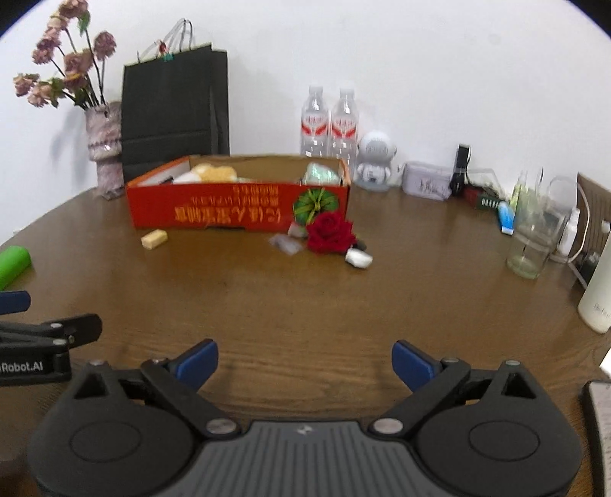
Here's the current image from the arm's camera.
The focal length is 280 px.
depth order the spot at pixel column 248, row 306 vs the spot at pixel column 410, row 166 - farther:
spot at pixel column 410, row 166
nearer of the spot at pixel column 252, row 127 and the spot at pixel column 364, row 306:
spot at pixel column 364, row 306
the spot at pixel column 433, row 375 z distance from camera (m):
0.093
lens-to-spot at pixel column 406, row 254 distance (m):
0.343
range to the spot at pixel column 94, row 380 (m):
0.066
